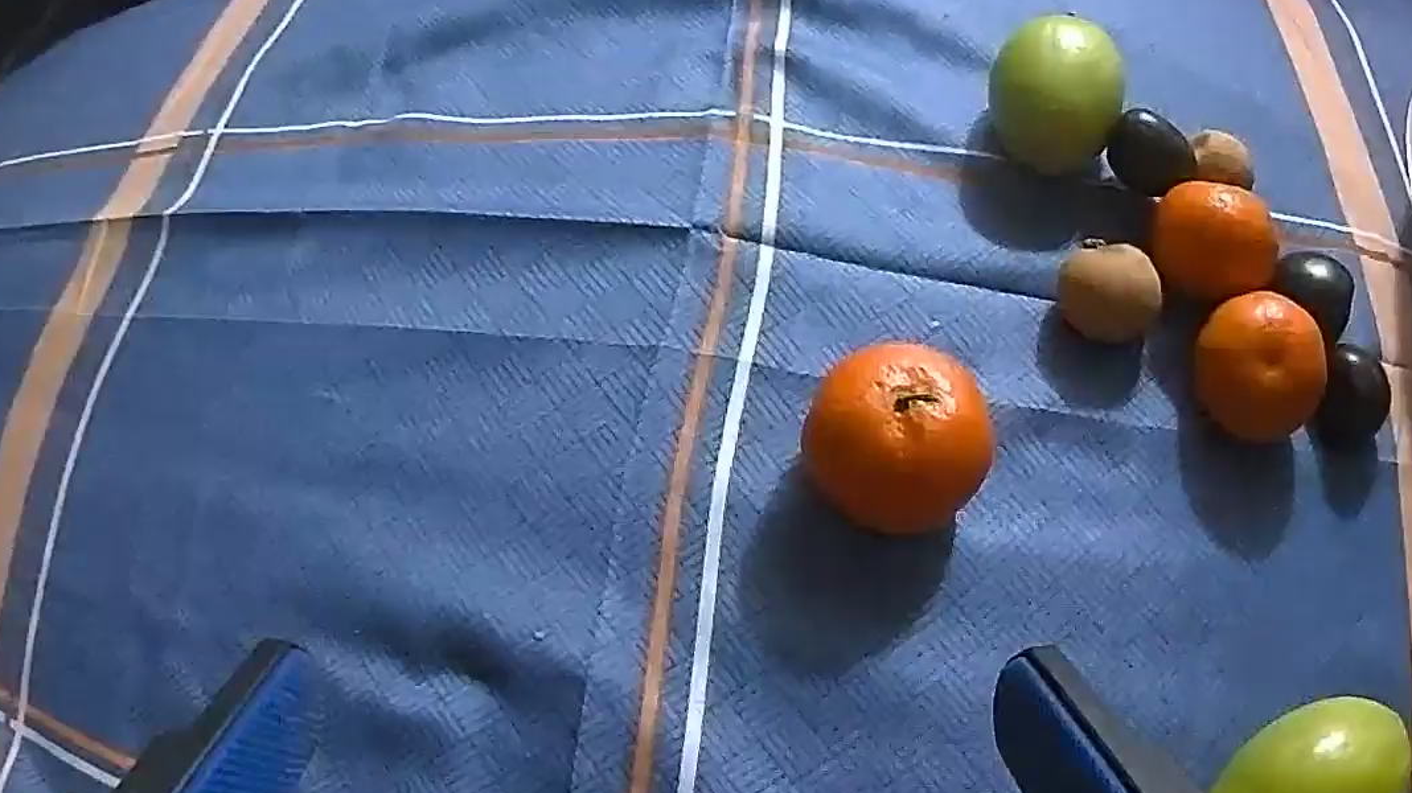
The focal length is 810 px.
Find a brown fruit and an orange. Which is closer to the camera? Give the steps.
Brown fruit: pixel (1111, 298), depth ≈ 17.2 cm
Orange: pixel (898, 440), depth ≈ 15.2 cm
Compare the depths: 15.2 < 17.2
Answer: orange
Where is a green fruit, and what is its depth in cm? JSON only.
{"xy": [1059, 72], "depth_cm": 18.3}
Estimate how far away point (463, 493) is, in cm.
19.1
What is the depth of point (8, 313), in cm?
24.6
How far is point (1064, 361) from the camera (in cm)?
18.4
